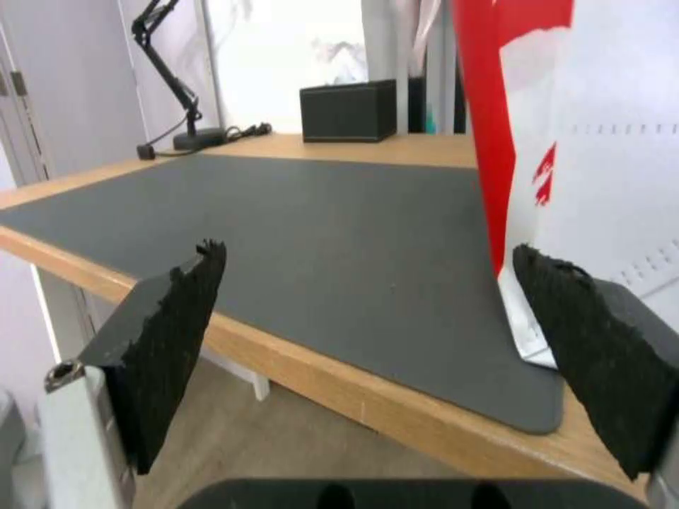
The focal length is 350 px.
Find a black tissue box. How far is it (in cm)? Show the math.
Pixel: (356, 112)
Endpoints: (302, 117), (396, 109)
Span in pixels = √((396 − 302)² + (117 − 109)²) = 94 px
Real span ≈ 22.6 cm
Distance from the camera = focal length × real span ÷ span in pixels = 350 × 22.6 ÷ 94 = 84.1 cm
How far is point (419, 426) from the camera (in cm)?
21.1
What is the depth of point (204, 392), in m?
1.407
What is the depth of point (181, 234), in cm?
44.5
